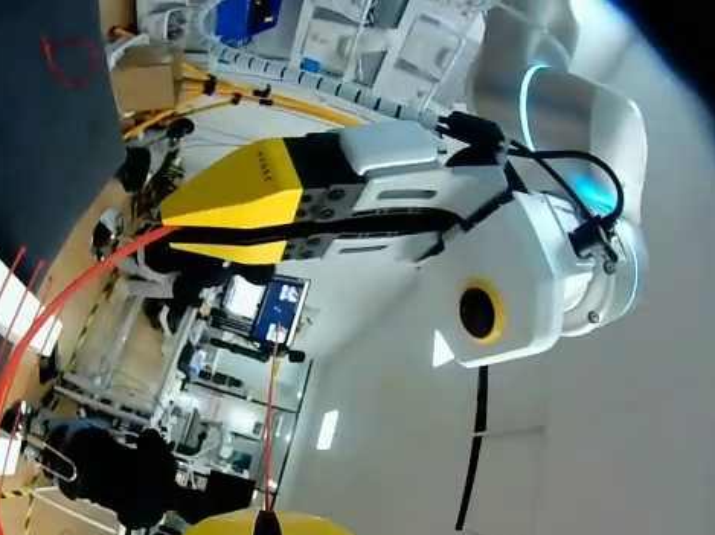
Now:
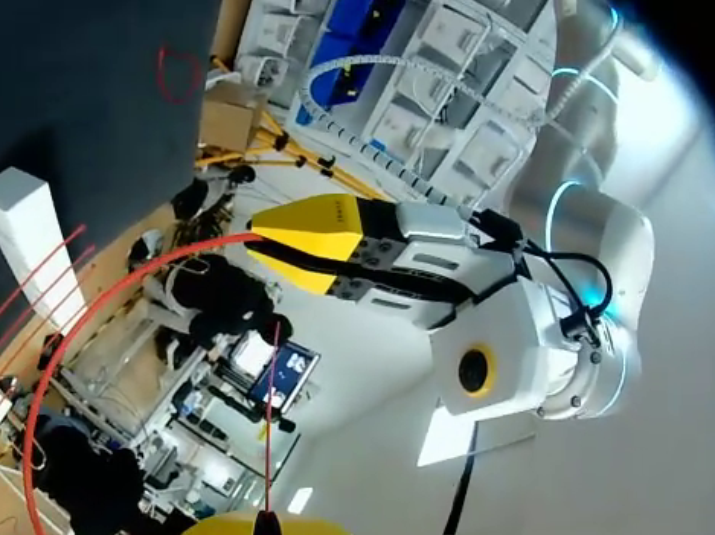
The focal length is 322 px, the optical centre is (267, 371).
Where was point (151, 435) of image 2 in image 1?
[168, 406]
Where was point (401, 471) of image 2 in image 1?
[418, 375]
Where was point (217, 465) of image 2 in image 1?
[241, 412]
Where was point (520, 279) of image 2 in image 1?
[517, 196]
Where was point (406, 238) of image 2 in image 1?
[361, 176]
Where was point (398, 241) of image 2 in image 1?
[352, 184]
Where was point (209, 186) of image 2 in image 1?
[151, 150]
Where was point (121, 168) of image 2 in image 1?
[46, 171]
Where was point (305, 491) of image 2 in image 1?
[332, 414]
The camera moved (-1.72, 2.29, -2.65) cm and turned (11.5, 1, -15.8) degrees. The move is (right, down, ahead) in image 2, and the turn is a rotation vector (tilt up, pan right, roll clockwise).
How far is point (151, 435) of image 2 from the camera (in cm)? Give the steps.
In image 1: (168, 406)
Lens distortion: too large to triangulate
Depth ≈ 196.9 cm
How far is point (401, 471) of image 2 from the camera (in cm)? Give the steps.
In image 1: (418, 375)
Lens distortion: too large to triangulate
Depth ≈ 262.5 cm
